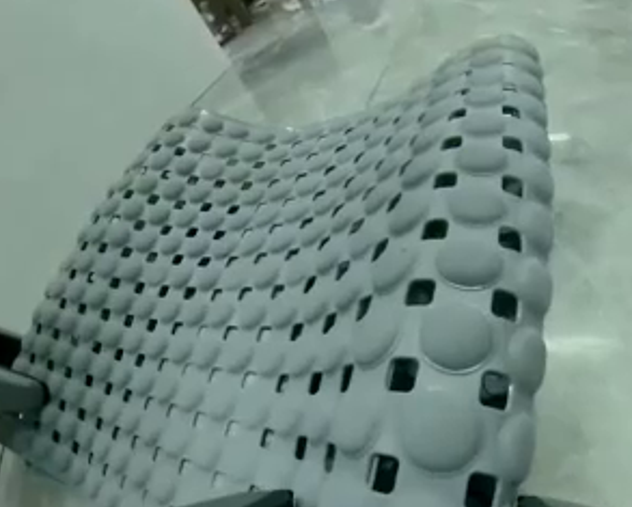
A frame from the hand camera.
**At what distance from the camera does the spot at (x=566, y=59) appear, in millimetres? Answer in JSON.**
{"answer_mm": 237}

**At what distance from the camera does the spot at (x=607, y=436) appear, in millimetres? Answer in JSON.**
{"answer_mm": 72}

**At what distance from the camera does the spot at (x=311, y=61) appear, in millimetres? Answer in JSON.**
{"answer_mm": 509}

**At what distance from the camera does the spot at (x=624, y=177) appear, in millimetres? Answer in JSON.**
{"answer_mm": 134}

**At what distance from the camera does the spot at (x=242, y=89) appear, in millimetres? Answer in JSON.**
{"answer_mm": 583}

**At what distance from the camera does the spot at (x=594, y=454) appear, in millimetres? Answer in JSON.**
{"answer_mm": 71}

